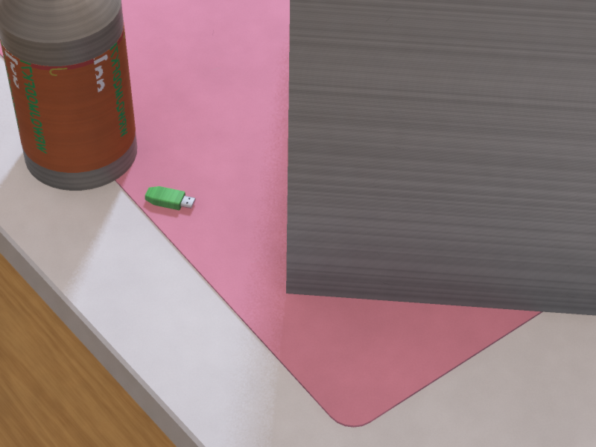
Q1. At what distance from the camera does point (580, 300) appear? In centimetres, please. Round it.
A1. 66

Q2. Give the depth of the plug at (168, 198) relative to the camera. In centimetres, please. Round it.
A2. 71

Q3. Between point (114, 338) and point (129, 33), which is at greater depth?
A3. point (129, 33)

Q4. whether point (124, 145) is farther from the viewer than point (495, 169)
A4. yes

